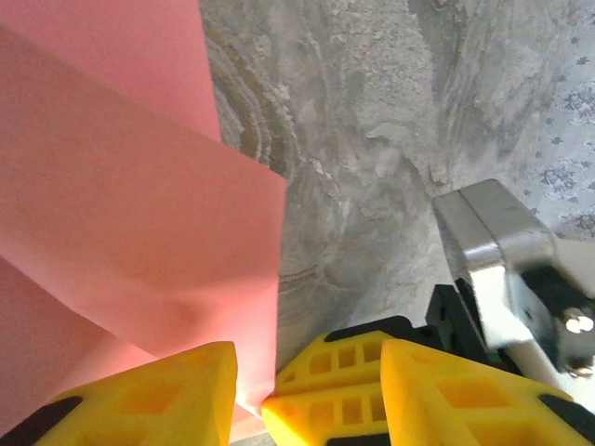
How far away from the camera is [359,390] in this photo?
13.7 cm

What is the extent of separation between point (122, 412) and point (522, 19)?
35.6 centimetres

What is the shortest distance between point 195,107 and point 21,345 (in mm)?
66

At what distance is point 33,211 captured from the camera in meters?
0.070

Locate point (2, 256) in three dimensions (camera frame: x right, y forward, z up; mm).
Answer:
(-57, 68, -6)

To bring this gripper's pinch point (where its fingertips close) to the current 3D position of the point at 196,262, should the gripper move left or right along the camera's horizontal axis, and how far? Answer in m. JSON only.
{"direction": "left", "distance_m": 0.031}

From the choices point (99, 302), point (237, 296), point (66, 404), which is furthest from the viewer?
point (237, 296)

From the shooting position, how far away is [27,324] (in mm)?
77

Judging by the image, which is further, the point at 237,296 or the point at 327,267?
the point at 327,267

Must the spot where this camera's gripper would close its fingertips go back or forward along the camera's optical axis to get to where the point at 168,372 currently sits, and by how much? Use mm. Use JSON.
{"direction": "back", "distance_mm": 21}

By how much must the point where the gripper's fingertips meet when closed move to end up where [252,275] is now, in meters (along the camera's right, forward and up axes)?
(-0.018, 0.027, 0.018)

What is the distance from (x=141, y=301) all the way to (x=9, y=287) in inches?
1.12

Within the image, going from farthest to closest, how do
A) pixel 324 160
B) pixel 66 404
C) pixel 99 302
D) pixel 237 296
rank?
pixel 324 160 > pixel 237 296 > pixel 99 302 > pixel 66 404

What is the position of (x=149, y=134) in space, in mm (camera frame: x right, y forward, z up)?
(-35, 84, 21)

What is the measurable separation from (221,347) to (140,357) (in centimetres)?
3.2

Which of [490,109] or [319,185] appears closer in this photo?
[319,185]

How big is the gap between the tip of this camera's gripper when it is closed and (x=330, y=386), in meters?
0.061

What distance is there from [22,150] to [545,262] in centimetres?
12.3

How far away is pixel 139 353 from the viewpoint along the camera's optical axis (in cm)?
10.1

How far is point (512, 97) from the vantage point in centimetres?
32.9

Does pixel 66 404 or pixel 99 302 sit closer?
pixel 66 404

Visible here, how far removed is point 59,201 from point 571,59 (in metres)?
0.659

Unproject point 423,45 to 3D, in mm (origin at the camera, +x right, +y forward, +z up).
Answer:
(58, 173, 85)

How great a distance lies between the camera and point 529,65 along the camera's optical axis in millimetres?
340

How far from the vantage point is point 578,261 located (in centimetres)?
9.2

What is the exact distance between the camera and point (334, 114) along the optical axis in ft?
0.448

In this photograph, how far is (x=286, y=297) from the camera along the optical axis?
0.148m
